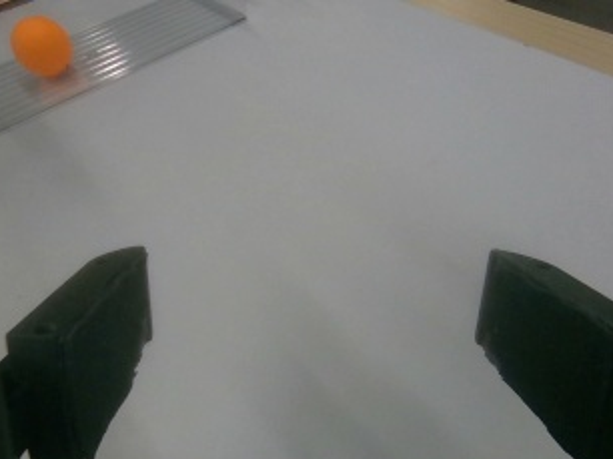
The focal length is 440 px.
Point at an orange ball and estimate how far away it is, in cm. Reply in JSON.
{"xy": [39, 39], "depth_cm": 30.4}
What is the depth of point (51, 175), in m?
0.264
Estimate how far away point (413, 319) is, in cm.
18.9
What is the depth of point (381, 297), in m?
0.196
